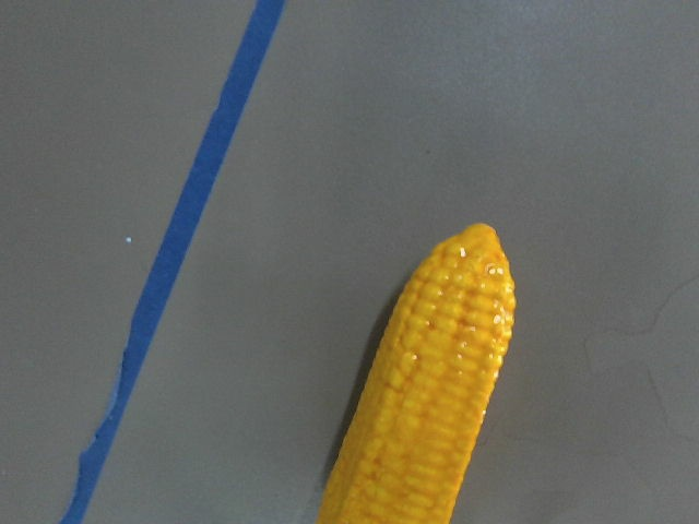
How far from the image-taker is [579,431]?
0.192m

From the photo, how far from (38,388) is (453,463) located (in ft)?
0.525

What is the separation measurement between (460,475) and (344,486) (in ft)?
0.121

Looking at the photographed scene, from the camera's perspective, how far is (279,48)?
182 millimetres

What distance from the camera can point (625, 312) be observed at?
187 millimetres

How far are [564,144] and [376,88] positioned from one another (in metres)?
0.071

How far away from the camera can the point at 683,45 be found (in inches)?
7.02

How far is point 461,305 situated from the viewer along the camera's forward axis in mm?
150

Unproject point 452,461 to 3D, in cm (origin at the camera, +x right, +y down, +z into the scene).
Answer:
(3.1, 6.0, 15.0)

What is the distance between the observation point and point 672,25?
0.584 ft

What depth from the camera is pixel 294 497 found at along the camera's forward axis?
0.198m

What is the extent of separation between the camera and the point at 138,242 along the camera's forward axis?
0.624 feet

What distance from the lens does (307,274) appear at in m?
0.189

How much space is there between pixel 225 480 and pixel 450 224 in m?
0.132

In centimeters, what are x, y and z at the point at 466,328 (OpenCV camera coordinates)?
(3.5, 2.0, 14.9)

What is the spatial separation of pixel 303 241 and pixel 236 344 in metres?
0.047

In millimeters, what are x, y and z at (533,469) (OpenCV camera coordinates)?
(71, 81, 194)

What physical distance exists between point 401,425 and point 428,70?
0.402 feet
